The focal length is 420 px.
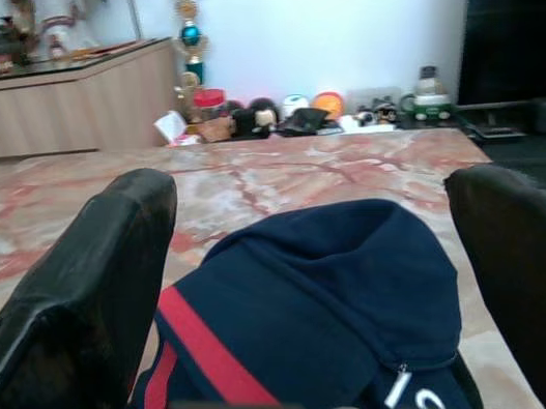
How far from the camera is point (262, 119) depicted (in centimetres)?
129.8

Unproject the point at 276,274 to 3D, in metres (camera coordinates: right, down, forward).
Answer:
(0.002, 0.038, 0.223)

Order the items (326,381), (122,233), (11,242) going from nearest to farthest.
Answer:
(122,233) → (326,381) → (11,242)

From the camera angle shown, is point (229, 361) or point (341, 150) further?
point (341, 150)

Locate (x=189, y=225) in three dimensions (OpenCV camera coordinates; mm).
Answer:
(-104, 26, 516)

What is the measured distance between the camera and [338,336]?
7.68 inches

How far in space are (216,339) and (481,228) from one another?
0.476 ft

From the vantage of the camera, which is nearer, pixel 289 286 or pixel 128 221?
pixel 128 221

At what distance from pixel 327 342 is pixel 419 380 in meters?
0.04

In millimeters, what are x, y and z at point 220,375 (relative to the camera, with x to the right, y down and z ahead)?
(-24, 77, 188)

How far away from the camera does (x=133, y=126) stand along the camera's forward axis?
1.08m

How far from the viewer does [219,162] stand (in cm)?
74.0

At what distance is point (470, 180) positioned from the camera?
0.320ft

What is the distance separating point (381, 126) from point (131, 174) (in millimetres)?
1246

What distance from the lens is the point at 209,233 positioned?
48.9 centimetres

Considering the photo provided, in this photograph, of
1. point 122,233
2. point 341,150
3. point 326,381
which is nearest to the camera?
point 122,233

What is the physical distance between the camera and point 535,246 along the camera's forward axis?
74 mm

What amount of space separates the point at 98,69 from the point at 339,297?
932 millimetres

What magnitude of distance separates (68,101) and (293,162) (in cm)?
56.3

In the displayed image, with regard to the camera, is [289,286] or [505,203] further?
[289,286]

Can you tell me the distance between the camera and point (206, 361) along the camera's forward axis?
194mm

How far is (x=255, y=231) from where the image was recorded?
24.6cm

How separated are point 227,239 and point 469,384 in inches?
5.77
